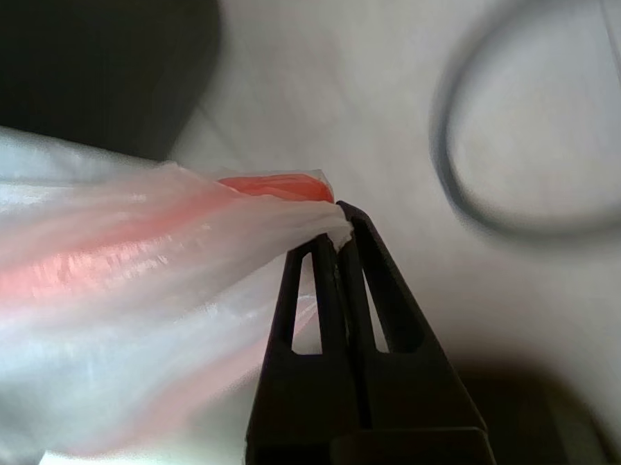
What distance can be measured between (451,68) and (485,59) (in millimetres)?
27

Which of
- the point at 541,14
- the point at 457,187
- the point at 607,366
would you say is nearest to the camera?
the point at 541,14

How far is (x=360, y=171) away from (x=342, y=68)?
96mm

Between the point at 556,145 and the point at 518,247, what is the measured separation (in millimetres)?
113

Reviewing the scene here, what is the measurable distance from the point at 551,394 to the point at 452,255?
10.38 inches

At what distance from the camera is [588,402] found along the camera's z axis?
617 millimetres

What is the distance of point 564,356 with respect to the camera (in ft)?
1.846

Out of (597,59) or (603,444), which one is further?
(603,444)

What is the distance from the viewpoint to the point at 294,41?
0.318 meters

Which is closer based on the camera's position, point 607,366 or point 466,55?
point 466,55

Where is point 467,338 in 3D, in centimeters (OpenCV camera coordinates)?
(19.2, 13.0, 55.2)

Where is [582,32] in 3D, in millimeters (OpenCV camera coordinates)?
(196, -144, 322)

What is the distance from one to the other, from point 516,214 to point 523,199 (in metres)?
0.017

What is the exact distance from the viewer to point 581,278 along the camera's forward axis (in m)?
0.476

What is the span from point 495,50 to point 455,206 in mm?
143

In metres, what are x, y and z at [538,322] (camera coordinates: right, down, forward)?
(0.265, 0.105, 0.523)

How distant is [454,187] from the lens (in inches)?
16.16

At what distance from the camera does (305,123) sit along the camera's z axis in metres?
0.363

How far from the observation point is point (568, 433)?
53.0 cm

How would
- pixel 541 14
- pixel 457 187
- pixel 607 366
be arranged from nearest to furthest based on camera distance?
pixel 541 14
pixel 457 187
pixel 607 366

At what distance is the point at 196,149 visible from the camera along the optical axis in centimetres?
38.6

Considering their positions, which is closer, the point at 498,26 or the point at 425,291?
the point at 498,26

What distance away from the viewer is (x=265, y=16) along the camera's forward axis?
307 millimetres
